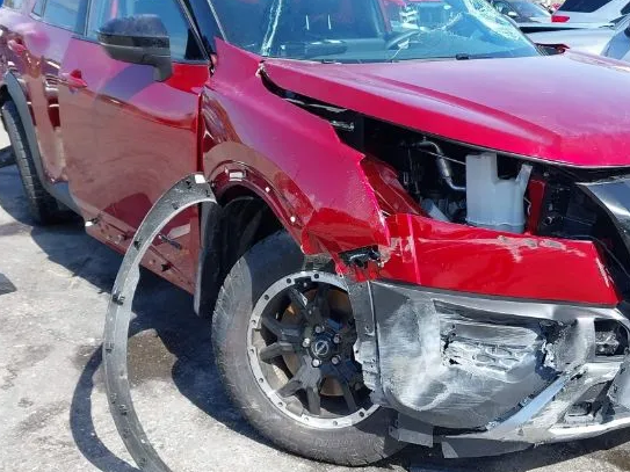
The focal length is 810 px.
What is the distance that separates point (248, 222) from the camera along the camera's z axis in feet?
10.1

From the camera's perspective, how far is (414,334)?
2.34 m

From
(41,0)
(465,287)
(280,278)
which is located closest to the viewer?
(465,287)

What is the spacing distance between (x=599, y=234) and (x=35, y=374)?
2.47 meters

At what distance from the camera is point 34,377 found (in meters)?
3.60

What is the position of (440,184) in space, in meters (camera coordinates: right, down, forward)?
(0.41, -0.17, 2.62)

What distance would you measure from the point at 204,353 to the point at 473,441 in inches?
66.8

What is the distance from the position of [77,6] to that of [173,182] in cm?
160

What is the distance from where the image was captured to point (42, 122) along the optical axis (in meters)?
4.79

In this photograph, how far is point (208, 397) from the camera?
343cm

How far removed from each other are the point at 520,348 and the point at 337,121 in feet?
3.12

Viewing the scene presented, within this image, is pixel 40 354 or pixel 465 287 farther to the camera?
pixel 40 354

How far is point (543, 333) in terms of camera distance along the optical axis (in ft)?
7.53

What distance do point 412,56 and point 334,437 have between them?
1524 mm

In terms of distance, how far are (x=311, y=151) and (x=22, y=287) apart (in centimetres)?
267

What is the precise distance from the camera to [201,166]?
3.17m

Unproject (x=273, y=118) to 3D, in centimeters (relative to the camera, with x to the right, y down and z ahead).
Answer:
(-14, -40, 274)

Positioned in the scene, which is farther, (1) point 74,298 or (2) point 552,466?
(1) point 74,298

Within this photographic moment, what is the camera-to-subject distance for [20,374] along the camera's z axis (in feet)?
11.9

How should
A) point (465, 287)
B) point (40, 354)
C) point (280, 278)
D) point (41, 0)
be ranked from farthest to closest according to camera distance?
1. point (41, 0)
2. point (40, 354)
3. point (280, 278)
4. point (465, 287)

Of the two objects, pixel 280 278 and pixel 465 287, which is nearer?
pixel 465 287

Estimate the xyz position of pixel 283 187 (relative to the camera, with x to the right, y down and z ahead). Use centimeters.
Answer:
(-10, -16, 262)

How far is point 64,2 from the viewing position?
4.62 m
